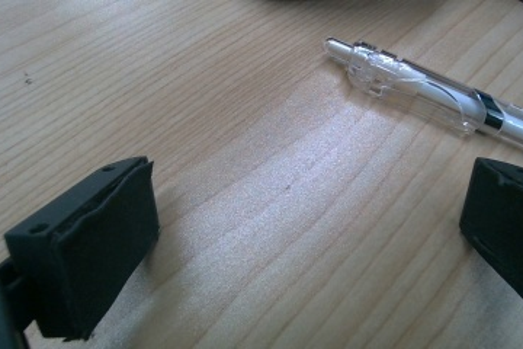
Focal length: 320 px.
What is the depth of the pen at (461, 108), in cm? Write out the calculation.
True span ≈ 1.4 cm
Edges: (453, 128), (470, 88)
Span in the image = √((470 − 453)² + (128 − 88)²) = 43 px
Distance = focal length × true span / span in the image = 320 × 1.4 / 43 = 10.4 cm
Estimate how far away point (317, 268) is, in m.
0.090
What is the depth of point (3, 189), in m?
0.098
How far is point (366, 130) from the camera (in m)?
0.109
